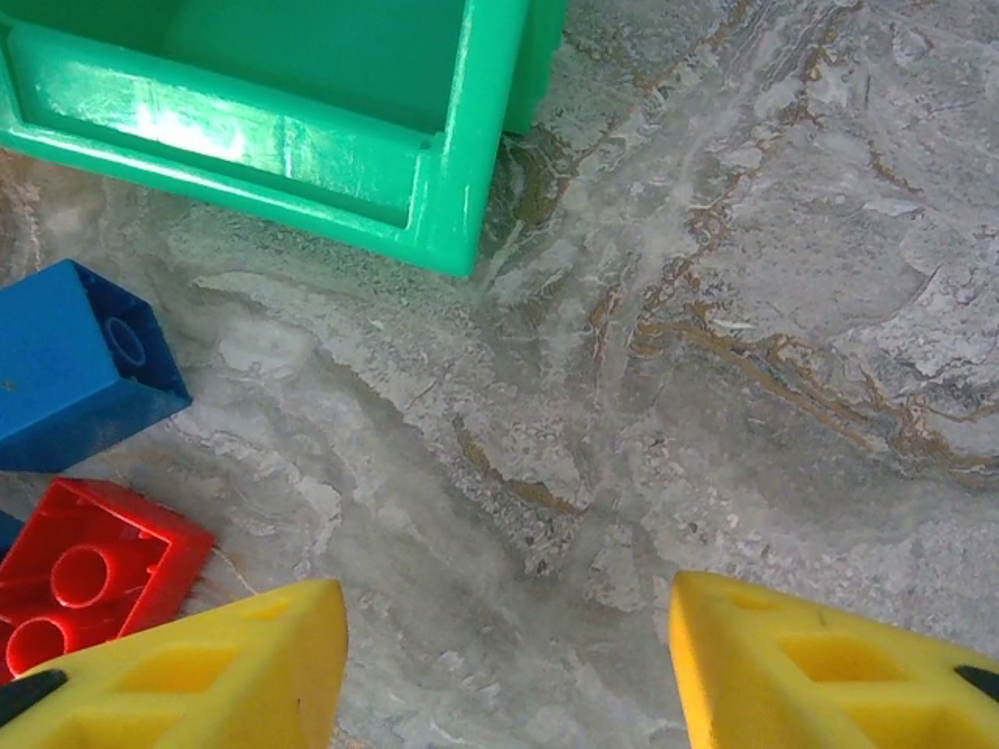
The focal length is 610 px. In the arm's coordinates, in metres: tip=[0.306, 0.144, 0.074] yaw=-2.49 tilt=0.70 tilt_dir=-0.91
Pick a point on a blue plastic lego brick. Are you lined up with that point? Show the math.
Blue plastic lego brick: at (88, 370)
Where the gripper would land, going straight down: (509, 579)
Offset right in the picture: about -0.088 m
Offset up in the picture: about 0.046 m
Picture right, in the arm's axes = (cos(yaw), sin(yaw)) = (cos(-2.49), sin(-2.49)) = (-0.795, -0.606)
Picture up, in the arm's axes = (-sin(yaw), cos(yaw)) = (0.606, -0.795)
Move = offset right * picture right + offset up * picture up = -0.088 * (-0.795, -0.606) + 0.046 * (0.606, -0.795) = (0.098, 0.017) m
New position = tip + move = (0.306, 0.144) + (0.098, 0.017) = (0.404, 0.161) m
Distance to move = sqrt(0.098^2 + 0.017^2) = 0.099 m
Lined up (within 0.02 m)? 0.099 >= 0.02, so no
